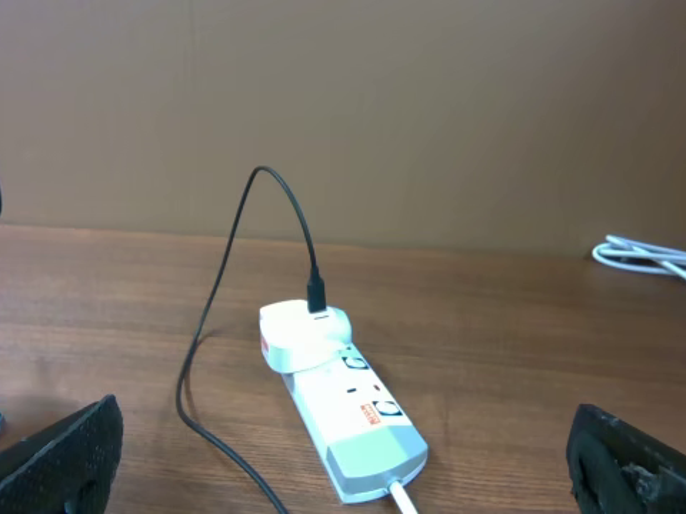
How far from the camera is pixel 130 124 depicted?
600 millimetres

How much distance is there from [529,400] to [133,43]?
0.581 m

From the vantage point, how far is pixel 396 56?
0.551m

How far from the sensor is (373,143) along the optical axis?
597mm

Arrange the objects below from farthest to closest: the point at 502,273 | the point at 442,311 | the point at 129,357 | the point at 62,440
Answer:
1. the point at 502,273
2. the point at 442,311
3. the point at 129,357
4. the point at 62,440

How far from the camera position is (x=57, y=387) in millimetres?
365

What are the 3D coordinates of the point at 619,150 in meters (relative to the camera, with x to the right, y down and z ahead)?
(0.355, -0.137, 0.588)

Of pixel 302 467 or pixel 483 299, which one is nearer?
pixel 302 467

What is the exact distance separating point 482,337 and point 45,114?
1.984 ft

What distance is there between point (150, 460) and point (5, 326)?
0.801ft

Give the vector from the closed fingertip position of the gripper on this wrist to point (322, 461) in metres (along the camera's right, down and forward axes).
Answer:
(-0.014, 0.104, 0.218)

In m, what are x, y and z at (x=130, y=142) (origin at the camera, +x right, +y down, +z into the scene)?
(-0.280, -0.152, 0.610)

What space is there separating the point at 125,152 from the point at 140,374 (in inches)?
13.96

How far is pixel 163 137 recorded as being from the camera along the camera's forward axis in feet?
1.986

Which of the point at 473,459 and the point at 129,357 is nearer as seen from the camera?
the point at 473,459

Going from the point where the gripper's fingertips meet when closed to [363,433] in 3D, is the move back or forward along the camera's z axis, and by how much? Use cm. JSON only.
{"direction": "forward", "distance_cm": 20.9}

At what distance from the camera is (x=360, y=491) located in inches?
11.06

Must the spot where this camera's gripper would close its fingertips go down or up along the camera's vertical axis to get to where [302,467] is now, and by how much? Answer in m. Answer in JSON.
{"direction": "down", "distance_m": 0.105}

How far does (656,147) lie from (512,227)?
20.1 centimetres

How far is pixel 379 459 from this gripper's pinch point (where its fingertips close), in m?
0.213

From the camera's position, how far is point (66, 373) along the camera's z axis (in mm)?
382

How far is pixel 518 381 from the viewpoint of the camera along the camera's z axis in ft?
1.296

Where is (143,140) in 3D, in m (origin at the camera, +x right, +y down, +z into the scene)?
(-0.262, -0.153, 0.608)

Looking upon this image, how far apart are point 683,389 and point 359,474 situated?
30.9 centimetres

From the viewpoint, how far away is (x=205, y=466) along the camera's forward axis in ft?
1.001

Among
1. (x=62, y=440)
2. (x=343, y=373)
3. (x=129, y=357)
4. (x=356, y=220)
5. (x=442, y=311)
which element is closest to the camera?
(x=62, y=440)
